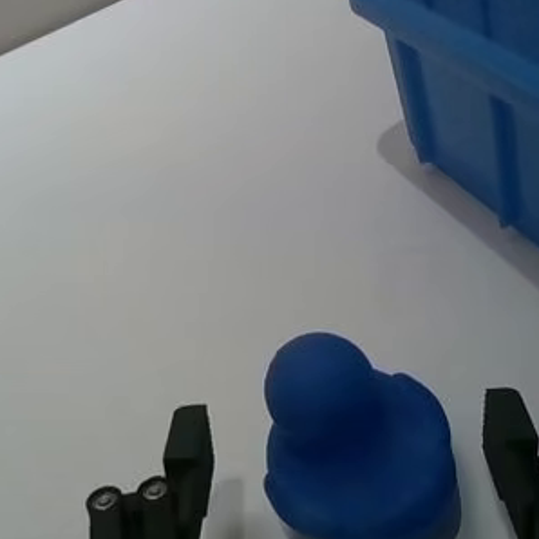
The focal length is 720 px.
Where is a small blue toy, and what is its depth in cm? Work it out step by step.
Location: (359, 454)
Endpoints: (266, 448), (451, 448)
Apparent span = 451 - 266 = 185 px
True span: about 4.0 cm
Depth = focal length * true span / apparent span = 720 * 4.0 / 185 = 15.6 cm
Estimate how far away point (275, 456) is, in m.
0.16
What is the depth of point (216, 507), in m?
0.18
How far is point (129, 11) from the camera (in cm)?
43.7
